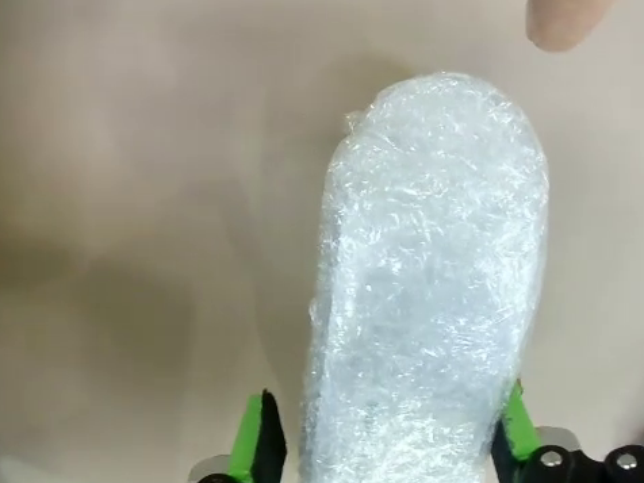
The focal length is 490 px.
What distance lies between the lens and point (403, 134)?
10.6 cm

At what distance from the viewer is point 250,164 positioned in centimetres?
18.2

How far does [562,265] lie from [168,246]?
161 millimetres

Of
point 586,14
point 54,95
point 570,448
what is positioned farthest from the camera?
point 54,95

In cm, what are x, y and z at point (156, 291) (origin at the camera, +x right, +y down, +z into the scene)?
(-7.0, 2.0, 19.7)

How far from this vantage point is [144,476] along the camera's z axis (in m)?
0.224

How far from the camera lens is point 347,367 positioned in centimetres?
11.5

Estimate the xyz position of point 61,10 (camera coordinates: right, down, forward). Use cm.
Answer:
(-11.0, -9.8, 17.1)

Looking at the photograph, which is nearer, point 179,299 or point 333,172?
point 333,172

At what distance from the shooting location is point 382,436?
0.118m

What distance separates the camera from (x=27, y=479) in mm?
234

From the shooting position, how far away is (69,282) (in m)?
0.199

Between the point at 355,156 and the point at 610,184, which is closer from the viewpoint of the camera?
the point at 355,156

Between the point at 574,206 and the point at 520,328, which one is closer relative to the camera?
the point at 520,328

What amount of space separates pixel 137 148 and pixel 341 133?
8.1cm

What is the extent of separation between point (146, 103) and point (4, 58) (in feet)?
0.259

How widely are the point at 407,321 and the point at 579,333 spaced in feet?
0.407

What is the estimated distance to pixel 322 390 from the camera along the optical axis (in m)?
0.118

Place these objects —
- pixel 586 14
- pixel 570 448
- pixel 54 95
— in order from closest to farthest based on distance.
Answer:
pixel 570 448 → pixel 586 14 → pixel 54 95

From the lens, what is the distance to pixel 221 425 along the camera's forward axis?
0.695ft

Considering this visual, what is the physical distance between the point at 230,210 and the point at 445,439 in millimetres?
116

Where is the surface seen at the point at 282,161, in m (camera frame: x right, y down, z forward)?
(-0.015, -0.030, 0.181)

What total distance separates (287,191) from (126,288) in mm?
82
